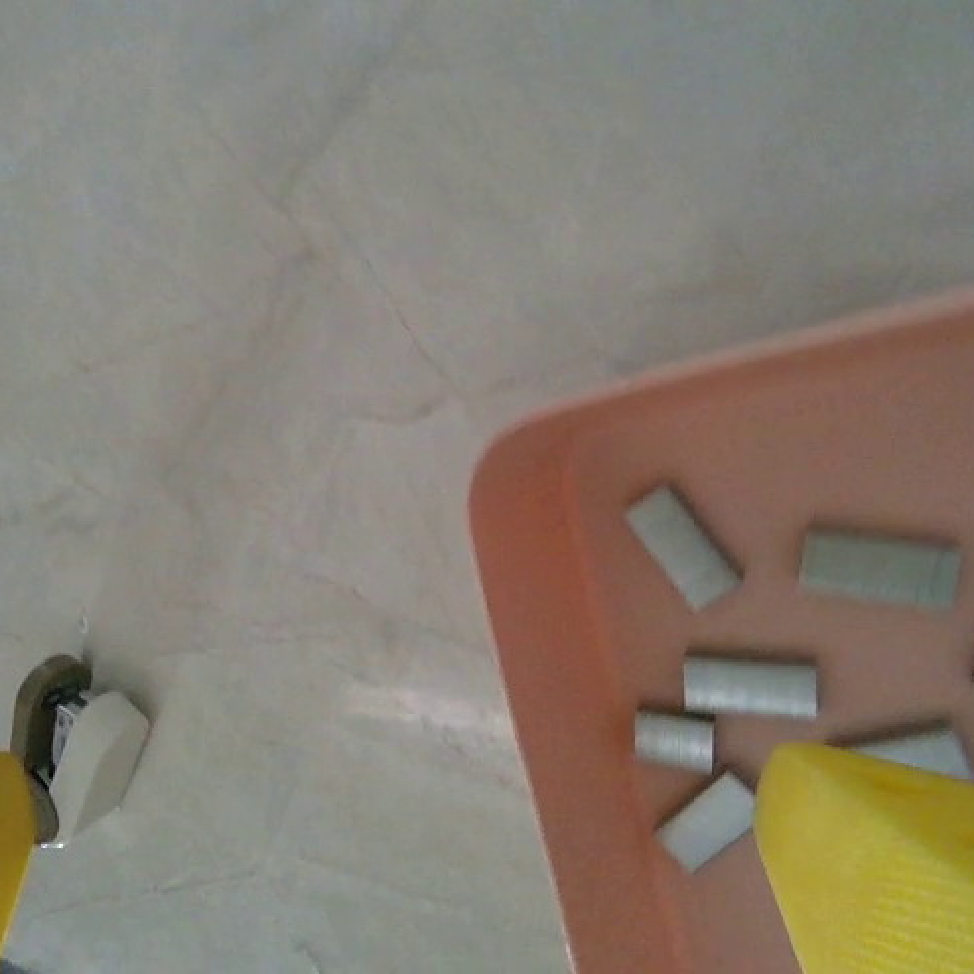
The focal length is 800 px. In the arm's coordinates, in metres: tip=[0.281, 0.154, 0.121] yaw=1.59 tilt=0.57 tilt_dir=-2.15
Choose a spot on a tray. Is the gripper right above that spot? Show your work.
Tray: at (538, 609)
Spot straight below the gripper: (610, 571)
Offset right in the image ≈ -0.010 m
Offset up in the image ≈ -0.004 m
Image right, in the arm's axes = (cos(yaw), sin(yaw)) = (cos(1.59), sin(1.59)) = (-0.019, 1.000)
Image up, in the arm's axes = (-sin(yaw), cos(yaw)) = (-1.000, -0.019)
Move = offset right × image right + offset up × image up = -0.010 × (-0.019, 1.000) + (-0.004) × (-1.000, -0.019) = (0.004, -0.010) m
Target = tip + move = (0.281, 0.154) + (0.004, -0.010) = (0.285, 0.144) m
Distance to move = √(0.004² + (-0.010)²) = 0.011 m
Lined up (within 0.02 m)? 0.011 < 0.02, so yes
